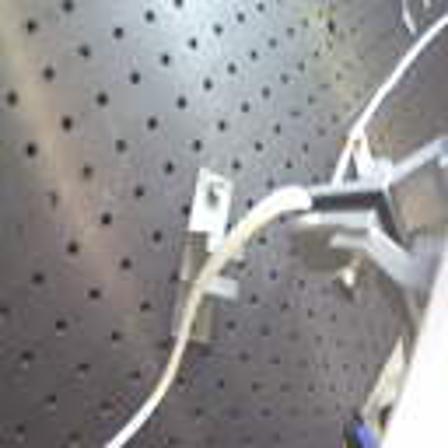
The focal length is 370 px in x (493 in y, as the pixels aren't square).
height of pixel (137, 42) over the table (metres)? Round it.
0.00 m
